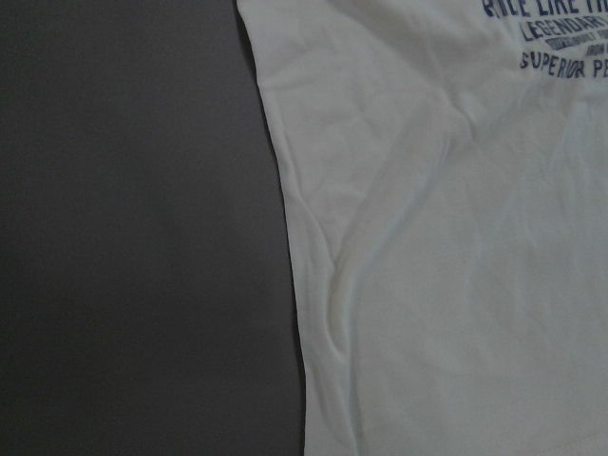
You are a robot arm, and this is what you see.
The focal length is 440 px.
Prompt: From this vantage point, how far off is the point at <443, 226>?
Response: 0.239 metres.

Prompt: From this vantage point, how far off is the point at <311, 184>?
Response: 0.219 metres.

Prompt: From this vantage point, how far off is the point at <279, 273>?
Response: 0.217 metres.

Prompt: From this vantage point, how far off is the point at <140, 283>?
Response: 0.201 metres.

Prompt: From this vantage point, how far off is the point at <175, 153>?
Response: 0.205 metres.

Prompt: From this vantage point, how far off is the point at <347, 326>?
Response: 0.223 metres.

